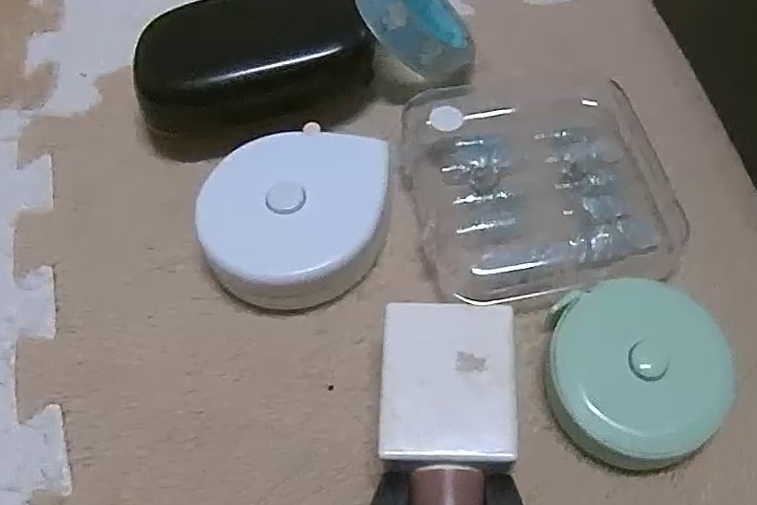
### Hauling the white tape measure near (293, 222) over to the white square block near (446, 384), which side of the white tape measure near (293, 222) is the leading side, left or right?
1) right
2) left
1)

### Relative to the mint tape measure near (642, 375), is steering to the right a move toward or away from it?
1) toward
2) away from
1)

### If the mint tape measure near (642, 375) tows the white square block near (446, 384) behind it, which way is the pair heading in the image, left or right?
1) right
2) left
1)

